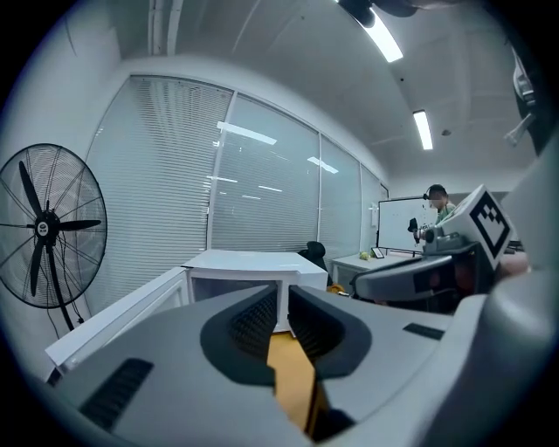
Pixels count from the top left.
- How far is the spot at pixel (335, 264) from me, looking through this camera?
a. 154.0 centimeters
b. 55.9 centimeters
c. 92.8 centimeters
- a
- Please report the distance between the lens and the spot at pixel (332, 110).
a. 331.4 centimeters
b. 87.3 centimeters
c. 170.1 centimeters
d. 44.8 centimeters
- c
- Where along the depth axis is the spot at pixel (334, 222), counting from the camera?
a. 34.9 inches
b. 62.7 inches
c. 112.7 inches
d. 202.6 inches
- b
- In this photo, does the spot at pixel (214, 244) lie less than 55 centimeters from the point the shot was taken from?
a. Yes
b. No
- b
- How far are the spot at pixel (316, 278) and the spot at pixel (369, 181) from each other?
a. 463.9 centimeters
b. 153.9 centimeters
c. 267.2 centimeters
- c
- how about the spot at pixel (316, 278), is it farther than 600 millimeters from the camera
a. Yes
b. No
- b
